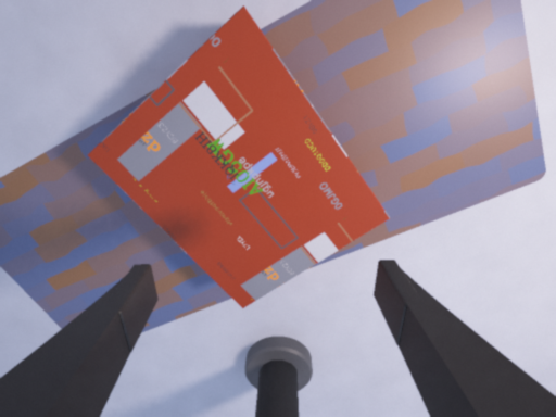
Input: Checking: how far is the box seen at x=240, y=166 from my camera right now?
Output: 24 centimeters.
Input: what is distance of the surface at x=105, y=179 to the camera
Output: It's about 32 centimeters away.
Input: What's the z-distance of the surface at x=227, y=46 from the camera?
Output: It's 20 centimeters away.
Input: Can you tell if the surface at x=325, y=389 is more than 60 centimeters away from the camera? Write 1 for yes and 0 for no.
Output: 0
